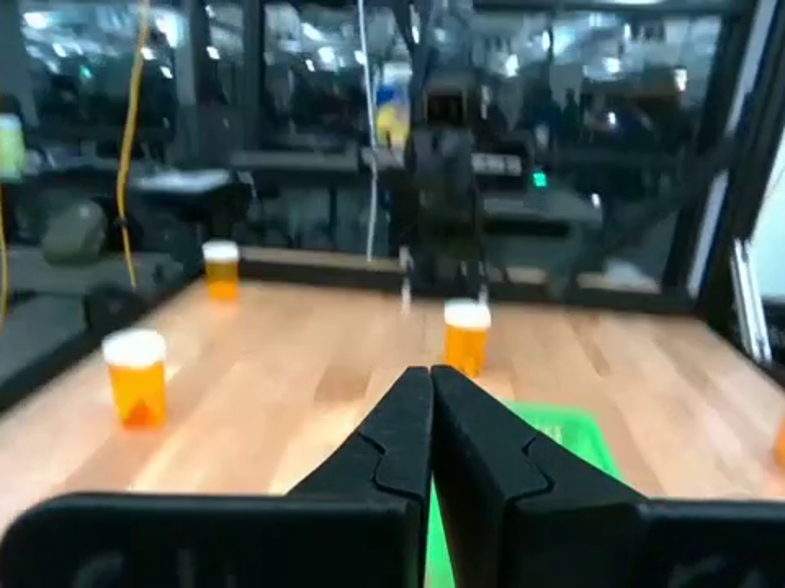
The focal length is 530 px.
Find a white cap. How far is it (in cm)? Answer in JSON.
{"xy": [134, 345], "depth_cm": 42.7}
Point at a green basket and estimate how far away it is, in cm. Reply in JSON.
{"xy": [565, 423], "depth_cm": 36.8}
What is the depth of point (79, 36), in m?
3.390
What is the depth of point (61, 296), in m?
3.134
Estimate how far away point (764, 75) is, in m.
0.610
